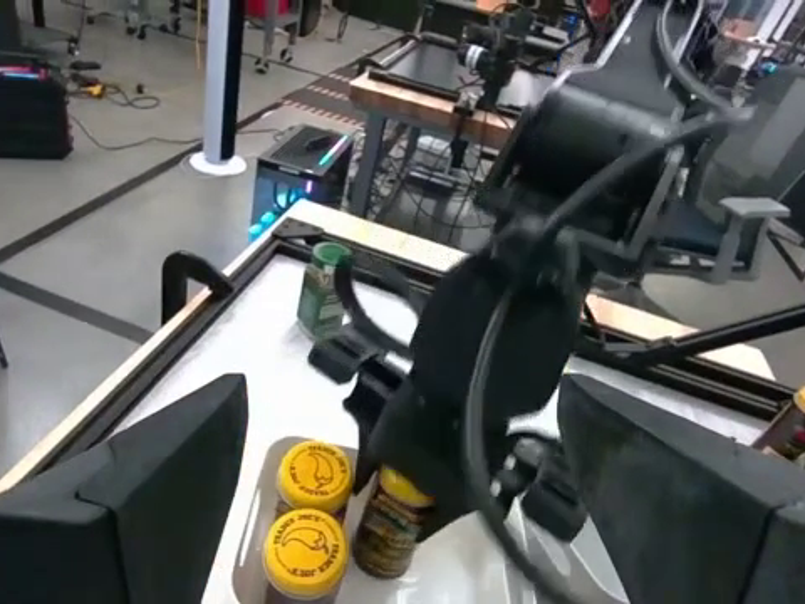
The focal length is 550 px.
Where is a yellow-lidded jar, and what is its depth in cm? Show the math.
Location: (316, 467)
Edge pixels: (277, 477), (351, 481)
Apparent size = sqrt((351 - 277)**2 + (481 - 477)**2) = 74 px
Actual size ~ 4.8 cm
Depth = focal length * actual size / apparent size = 550 * 4.8 / 74 = 35.7 cm
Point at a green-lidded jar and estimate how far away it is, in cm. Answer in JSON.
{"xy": [319, 312], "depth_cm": 62.1}
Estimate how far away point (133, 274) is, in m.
2.050
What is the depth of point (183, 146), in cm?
308.1
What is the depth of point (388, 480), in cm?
34.1
